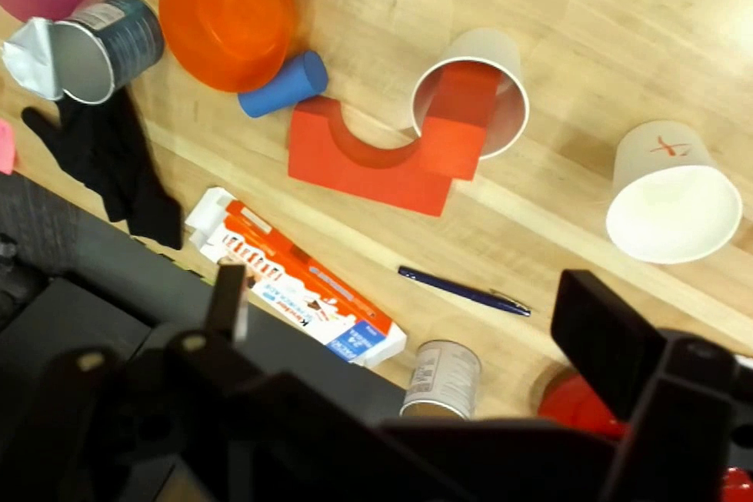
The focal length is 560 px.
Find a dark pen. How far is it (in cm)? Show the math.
Location: (464, 291)
Edges: (398, 268), (530, 313)
Size in pixels = √((530 - 398)² + (313 - 268)²) = 139 px
Real size ≈ 14.2 cm
Distance from the camera = focal length × real size / size in pixels = 560 × 14.2 / 139 = 57.2 cm
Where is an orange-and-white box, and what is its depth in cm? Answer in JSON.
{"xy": [306, 282], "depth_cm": 64.9}
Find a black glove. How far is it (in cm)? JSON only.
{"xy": [113, 172], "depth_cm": 61.3}
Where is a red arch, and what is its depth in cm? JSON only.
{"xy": [364, 174], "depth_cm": 51.6}
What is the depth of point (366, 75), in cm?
49.9
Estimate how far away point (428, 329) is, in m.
0.663
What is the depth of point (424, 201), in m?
0.511
